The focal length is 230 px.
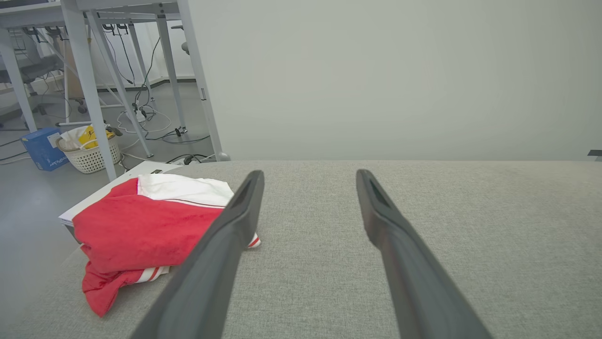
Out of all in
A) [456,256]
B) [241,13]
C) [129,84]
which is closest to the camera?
[456,256]

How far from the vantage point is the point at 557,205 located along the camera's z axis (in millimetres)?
328

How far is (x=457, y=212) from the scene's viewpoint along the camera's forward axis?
0.321 m

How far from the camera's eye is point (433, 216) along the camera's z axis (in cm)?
31.6

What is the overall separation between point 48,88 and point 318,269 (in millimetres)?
3208

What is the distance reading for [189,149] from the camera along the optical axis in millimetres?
1378

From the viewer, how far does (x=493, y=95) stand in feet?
1.922

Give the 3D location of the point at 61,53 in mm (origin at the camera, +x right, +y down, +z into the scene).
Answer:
(-1983, -886, 1789)

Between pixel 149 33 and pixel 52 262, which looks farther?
pixel 149 33

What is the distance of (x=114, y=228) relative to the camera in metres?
0.234

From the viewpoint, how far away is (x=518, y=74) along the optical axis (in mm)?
553

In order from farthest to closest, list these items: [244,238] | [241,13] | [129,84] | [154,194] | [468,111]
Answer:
[129,84]
[468,111]
[241,13]
[154,194]
[244,238]

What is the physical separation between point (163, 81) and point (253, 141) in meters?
2.912

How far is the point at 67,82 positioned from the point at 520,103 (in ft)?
9.197

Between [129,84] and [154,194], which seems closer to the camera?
[154,194]

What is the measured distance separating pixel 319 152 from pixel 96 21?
117.1cm

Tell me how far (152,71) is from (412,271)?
137.08 inches

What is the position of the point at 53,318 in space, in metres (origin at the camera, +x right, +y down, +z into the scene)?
(-0.266, 0.170, 0.226)

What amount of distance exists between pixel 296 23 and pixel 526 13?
0.523m

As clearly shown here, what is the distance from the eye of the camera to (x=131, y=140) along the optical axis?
58.34 inches

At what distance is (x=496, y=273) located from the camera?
0.241m

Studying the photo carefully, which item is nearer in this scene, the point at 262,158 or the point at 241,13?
the point at 241,13

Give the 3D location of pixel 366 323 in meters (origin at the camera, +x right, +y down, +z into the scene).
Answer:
(0.061, 0.152, 0.210)
